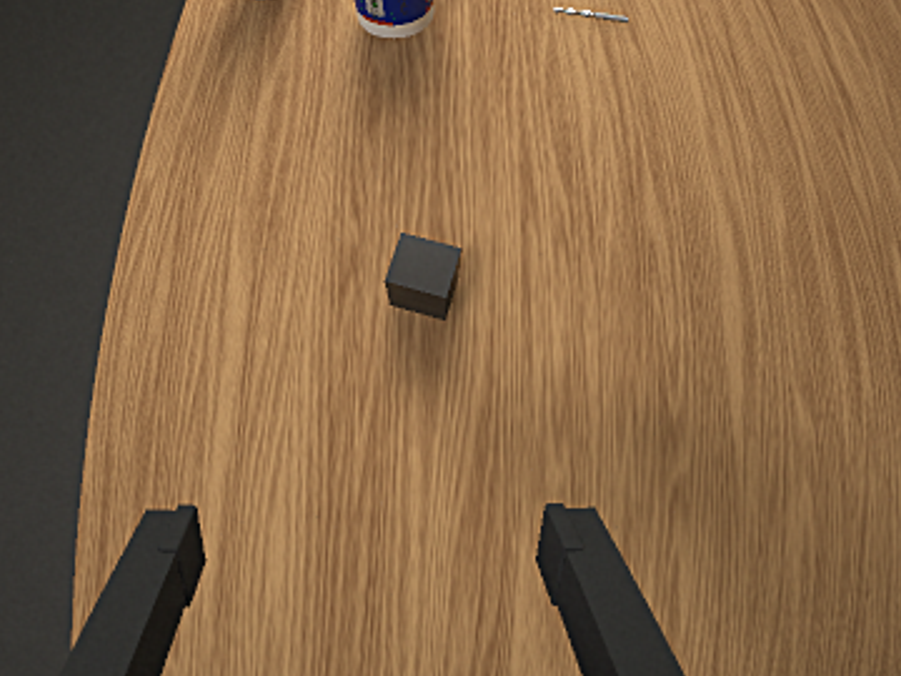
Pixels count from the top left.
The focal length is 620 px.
Q: Seen from my wrist camera, is the block above or below my line, and how far? A rough figure will do.
A: I'd say 2 centimeters up.
Q: How far is the block from me, looking through this camera? A rough figure will do.
A: The block sits about 36 centimeters away.
Q: Could you tell me the side and height adjustment to line the gripper up with the point at x=456, y=589? A rough figure will do.
A: 5 centimeters to the right and 16 centimeters down, then it's aligned.
Q: if the hand moves 42 centimeters straight ahead, does it still fall short of the point at x=216, y=451
A: no
Q: What is the distance between the camera and the point at x=254, y=354? A rough figure will do.
A: It's roughly 41 centimeters from the lens.
Q: Tell me the sideways offset of the block relative to the end effector. A rough figure will do.
A: My estimate is 3 centimeters to the right.
